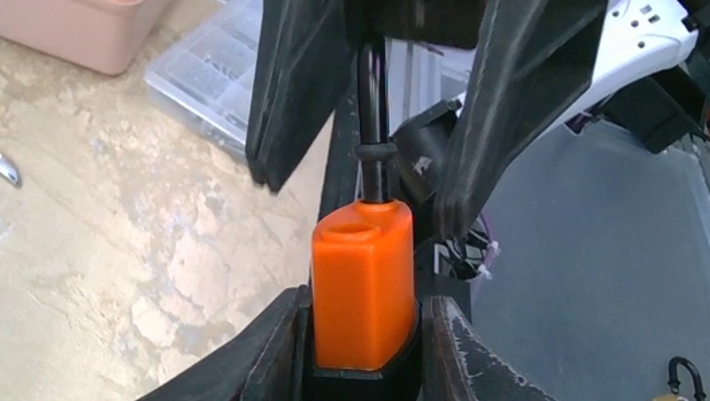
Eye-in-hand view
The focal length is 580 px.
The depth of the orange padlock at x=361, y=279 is 10.9 cm.
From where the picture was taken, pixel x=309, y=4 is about 14.2 cm away.
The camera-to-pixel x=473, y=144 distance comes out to 12.2 cm.
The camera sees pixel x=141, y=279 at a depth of 47.2 cm.
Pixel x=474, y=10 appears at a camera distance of 16.3 cm.
